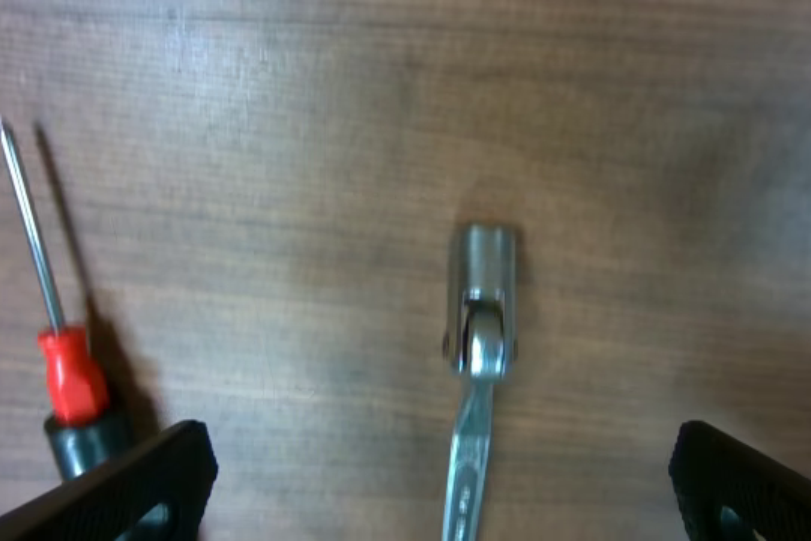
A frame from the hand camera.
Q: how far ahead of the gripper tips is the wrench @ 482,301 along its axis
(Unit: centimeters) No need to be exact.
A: roughly 3 centimeters
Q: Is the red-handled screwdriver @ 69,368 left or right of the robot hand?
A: left
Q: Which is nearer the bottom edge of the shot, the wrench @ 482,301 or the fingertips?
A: the fingertips
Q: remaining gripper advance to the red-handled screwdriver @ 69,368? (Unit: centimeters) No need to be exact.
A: roughly 3 centimeters
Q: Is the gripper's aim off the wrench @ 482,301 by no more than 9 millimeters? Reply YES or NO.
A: NO
